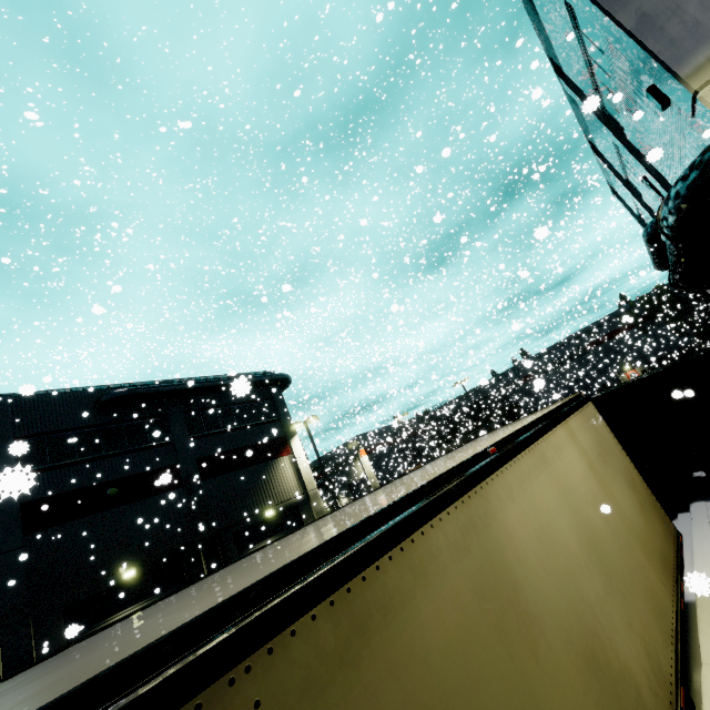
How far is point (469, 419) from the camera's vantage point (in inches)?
2151

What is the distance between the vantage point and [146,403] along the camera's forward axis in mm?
22219

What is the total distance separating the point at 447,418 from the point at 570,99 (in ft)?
165

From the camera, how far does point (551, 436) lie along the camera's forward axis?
4.74 meters

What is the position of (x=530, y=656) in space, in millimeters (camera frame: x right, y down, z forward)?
(1204, 2063, 2432)

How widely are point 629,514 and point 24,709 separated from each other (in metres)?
6.48

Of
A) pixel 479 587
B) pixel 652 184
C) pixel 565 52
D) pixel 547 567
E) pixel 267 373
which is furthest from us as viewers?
pixel 267 373

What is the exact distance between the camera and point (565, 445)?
488 centimetres

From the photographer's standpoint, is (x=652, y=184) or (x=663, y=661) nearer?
(x=663, y=661)

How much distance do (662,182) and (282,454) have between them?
25.3 meters

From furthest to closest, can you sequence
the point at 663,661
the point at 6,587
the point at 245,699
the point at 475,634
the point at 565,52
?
the point at 6,587 > the point at 565,52 > the point at 663,661 > the point at 475,634 > the point at 245,699

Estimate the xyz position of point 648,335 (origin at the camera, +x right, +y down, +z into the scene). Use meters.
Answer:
(41.84, -2.77, 50.62)

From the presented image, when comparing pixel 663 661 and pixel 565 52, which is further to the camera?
pixel 565 52

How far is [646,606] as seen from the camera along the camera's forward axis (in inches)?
155

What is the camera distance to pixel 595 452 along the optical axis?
5551 millimetres

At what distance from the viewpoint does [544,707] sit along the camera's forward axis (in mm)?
2275

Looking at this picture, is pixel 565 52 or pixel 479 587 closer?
pixel 479 587

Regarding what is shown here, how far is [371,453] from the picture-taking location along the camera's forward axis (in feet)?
194

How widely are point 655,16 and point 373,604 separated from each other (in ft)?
33.1

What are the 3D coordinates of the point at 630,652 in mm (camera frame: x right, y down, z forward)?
(2522, 2725, 3248)

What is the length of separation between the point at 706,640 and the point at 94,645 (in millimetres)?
7634

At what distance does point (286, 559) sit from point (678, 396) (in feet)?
25.6

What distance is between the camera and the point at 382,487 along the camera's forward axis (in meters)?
5.93
